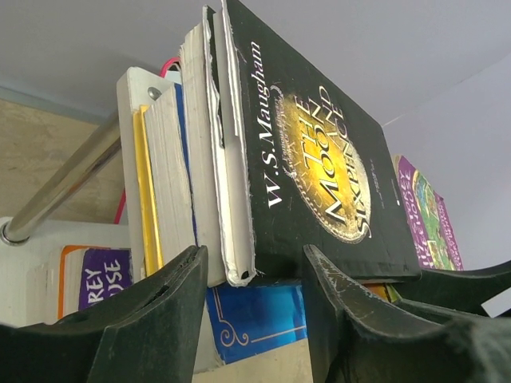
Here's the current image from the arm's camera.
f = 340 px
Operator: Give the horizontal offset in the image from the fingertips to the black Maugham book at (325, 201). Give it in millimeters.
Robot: Something like 37mm right.
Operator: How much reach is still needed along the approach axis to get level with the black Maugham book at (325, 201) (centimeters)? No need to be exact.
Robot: It's 4cm.
